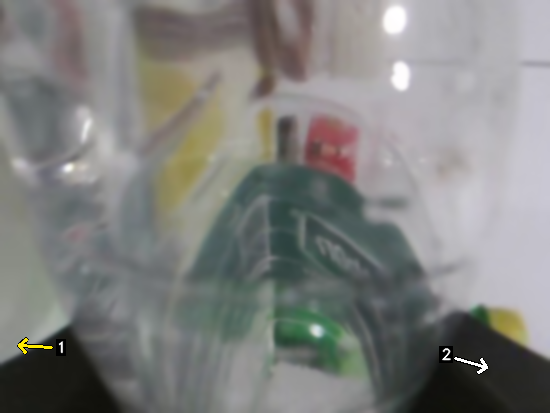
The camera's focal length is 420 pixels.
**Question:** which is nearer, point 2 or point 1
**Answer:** point 2

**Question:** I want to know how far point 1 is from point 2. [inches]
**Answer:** 7.7

